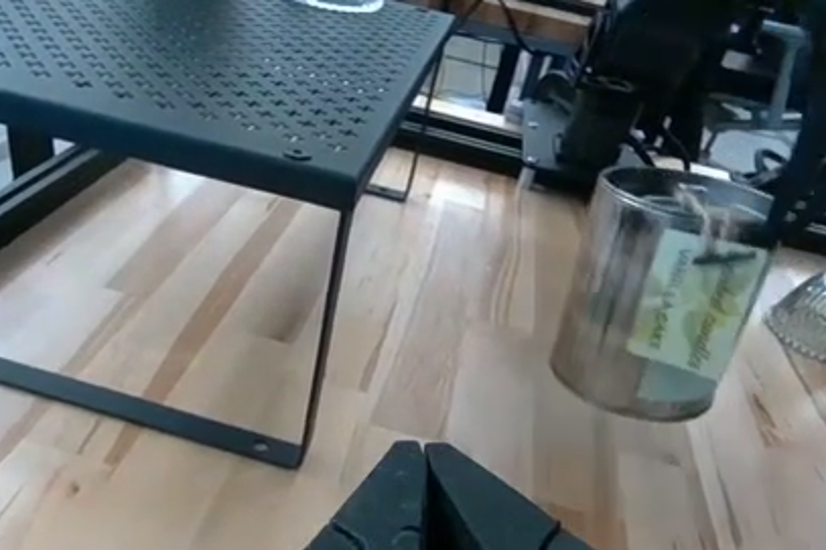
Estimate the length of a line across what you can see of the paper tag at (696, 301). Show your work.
Actual size ≈ 4.4 cm
Edges: (644, 284), (744, 317)
Size in pixels = √((744 - 644)² + (317 - 284)²) = 105 px
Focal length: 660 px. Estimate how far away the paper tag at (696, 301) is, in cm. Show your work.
Distance from the camera = focal length · actual size / size in pixels = 660 · 4.4 / 105 = 27.7 cm
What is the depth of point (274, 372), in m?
0.34
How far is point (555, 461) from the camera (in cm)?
32.8
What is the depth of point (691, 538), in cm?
30.4
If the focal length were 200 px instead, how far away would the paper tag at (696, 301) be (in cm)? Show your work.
Distance from the camera = focal length · actual size / size in pixels = 200 · 4.4 / 105 = 8.4 cm
